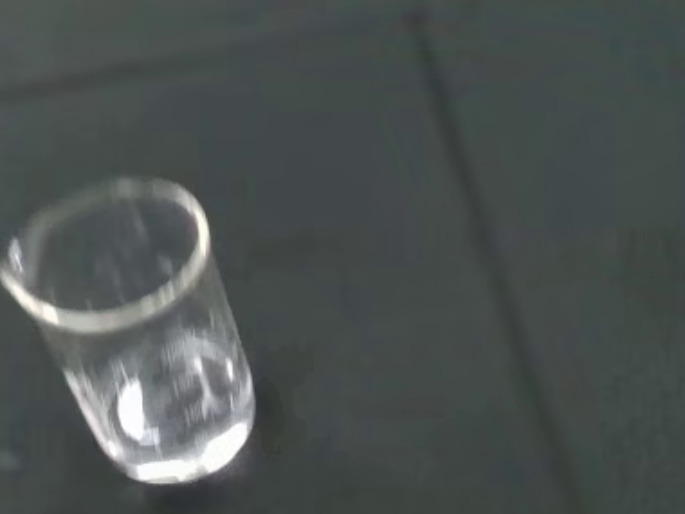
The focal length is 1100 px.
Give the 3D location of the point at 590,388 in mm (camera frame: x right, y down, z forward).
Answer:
(92, 49, 418)

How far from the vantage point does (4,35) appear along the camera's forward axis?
26.10 inches

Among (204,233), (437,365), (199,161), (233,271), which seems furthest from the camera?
(199,161)

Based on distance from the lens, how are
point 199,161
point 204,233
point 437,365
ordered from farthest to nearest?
point 199,161
point 437,365
point 204,233

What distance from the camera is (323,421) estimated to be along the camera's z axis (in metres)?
0.423

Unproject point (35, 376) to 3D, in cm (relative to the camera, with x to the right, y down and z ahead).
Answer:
(-13.1, 5.1, 45.9)

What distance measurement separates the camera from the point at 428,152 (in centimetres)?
52.9

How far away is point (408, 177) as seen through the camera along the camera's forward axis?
20.41 inches

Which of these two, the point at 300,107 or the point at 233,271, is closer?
the point at 233,271

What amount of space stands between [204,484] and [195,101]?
0.807 ft

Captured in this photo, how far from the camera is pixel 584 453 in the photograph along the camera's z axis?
39.8 cm

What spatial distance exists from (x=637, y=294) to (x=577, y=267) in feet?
0.089

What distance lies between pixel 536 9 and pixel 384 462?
0.971 feet

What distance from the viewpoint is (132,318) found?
35.4cm

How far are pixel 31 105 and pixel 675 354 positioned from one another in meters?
0.367

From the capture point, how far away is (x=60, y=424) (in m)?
0.438

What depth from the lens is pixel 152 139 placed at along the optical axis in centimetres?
56.7

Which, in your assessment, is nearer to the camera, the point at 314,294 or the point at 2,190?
the point at 314,294

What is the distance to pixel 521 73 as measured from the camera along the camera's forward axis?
56.2 cm

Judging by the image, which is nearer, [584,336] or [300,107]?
[584,336]

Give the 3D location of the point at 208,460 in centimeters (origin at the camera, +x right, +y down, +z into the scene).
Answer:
(-5.1, 7.7, 41.0)

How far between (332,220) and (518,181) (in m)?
0.085

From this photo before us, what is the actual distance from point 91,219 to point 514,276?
0.177 meters
